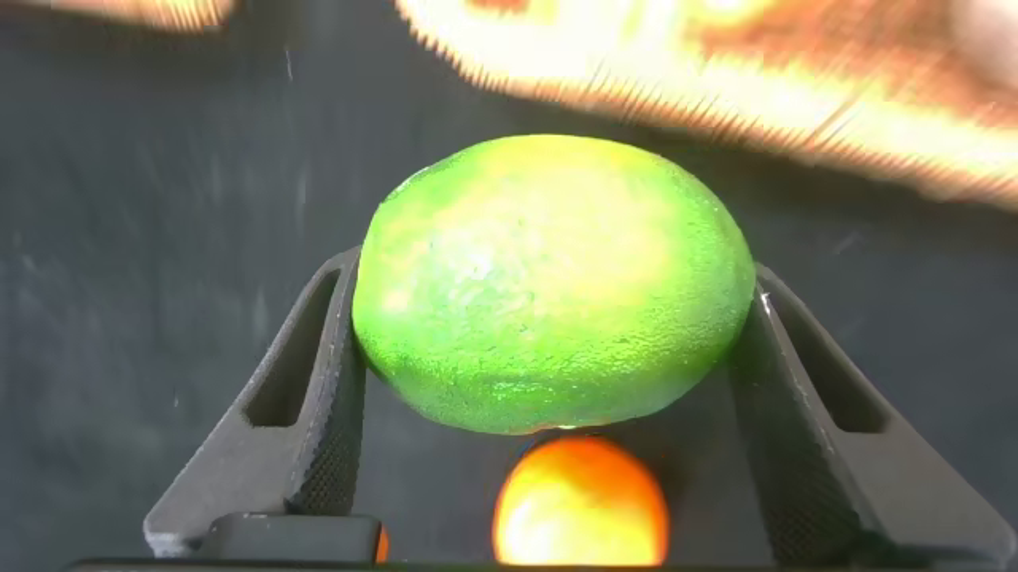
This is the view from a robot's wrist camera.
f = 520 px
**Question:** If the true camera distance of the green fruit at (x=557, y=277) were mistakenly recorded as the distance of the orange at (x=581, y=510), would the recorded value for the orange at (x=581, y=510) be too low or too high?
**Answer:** too low

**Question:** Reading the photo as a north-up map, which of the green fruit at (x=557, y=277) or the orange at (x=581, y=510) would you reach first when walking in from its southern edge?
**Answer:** the orange

